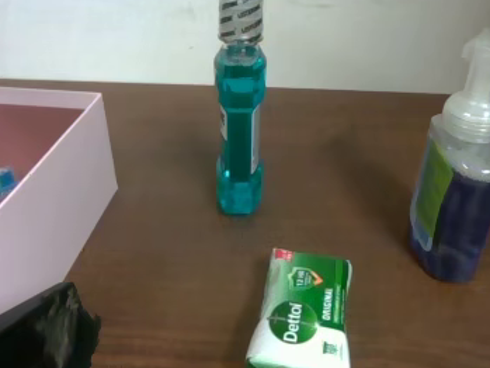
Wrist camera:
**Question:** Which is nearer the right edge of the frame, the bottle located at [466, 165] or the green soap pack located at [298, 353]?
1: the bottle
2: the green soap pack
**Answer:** 1

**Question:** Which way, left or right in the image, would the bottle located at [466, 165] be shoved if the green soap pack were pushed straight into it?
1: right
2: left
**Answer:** 1

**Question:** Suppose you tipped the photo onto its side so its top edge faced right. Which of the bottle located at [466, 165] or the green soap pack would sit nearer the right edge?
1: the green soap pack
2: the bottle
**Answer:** 2

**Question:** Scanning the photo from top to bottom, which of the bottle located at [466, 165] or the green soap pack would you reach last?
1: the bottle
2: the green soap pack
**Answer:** 2

